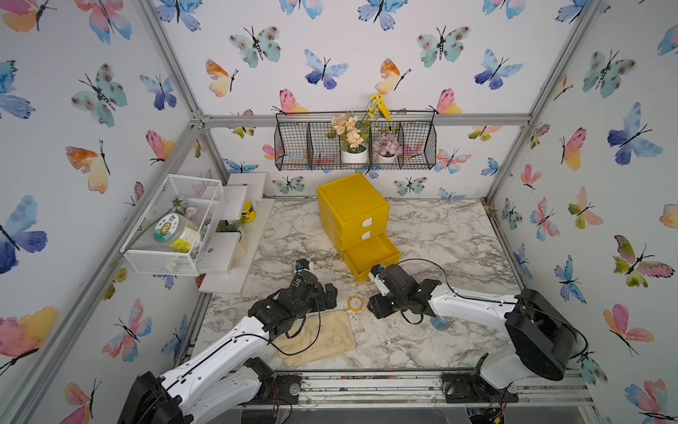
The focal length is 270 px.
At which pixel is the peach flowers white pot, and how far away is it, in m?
(352, 132), 0.819 m
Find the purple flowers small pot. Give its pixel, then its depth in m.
(387, 147), 0.890 m
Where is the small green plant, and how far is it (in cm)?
(233, 225), 98.4 cm
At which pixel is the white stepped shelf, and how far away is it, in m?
(221, 272), 0.967 m
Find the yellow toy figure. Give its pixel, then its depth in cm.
(250, 214), 110.0 cm
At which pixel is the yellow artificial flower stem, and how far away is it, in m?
(377, 104), 0.834 m
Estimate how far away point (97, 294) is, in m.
0.531
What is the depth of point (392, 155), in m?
0.908
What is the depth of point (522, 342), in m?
0.443
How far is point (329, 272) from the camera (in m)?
0.998
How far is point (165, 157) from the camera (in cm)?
81.0
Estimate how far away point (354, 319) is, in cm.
88.4
